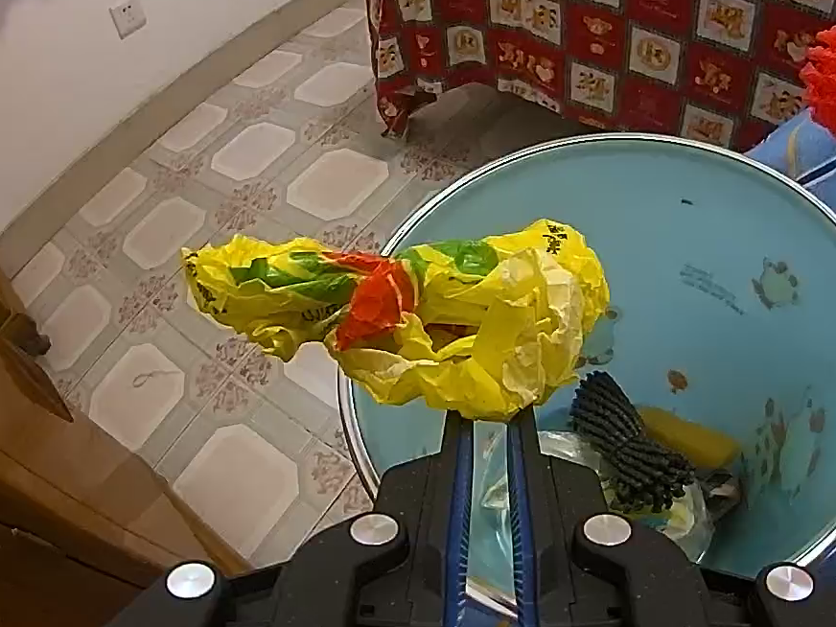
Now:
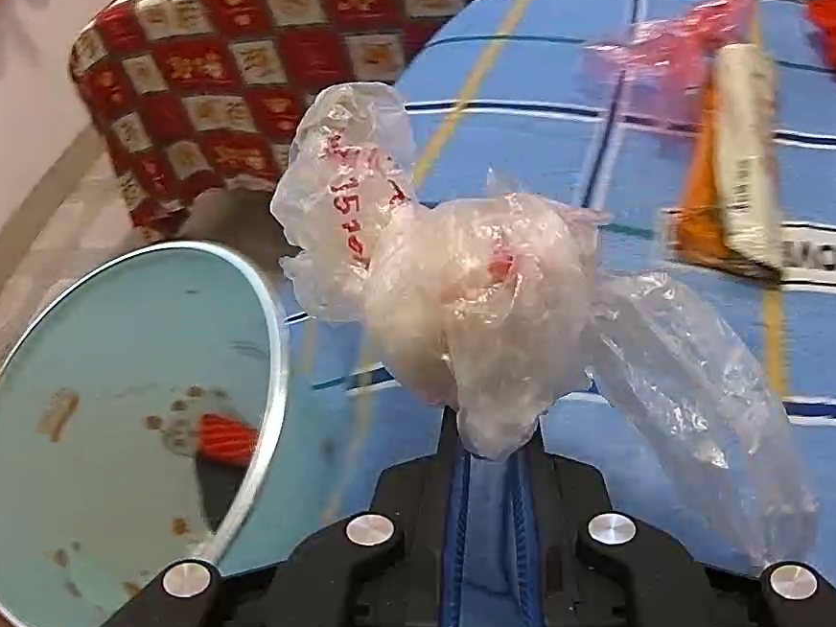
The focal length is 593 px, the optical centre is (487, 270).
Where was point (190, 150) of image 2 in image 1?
[472, 37]
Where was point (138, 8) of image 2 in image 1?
out of view
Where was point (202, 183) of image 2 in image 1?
[471, 75]
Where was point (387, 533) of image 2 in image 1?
on the gripper
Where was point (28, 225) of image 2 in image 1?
[235, 60]
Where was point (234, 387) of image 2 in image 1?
[637, 313]
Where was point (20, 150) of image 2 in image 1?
out of view
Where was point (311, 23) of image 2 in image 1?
out of view
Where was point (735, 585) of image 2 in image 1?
on the gripper
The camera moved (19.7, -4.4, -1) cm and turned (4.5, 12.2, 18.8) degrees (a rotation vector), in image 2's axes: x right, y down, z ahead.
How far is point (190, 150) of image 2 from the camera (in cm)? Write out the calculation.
In image 1: (472, 37)
Lens distortion: too large to triangulate
Estimated depth: about 96.3 cm
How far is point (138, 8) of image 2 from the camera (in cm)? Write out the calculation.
In image 1: out of view, so can't triangulate
Estimated depth: about 74.0 cm
